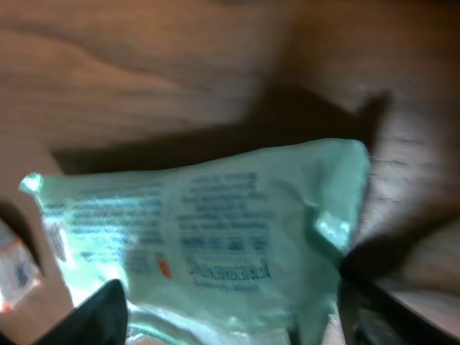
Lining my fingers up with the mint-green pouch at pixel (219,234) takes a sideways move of 1 mm left.
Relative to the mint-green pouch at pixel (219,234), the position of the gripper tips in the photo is lower.
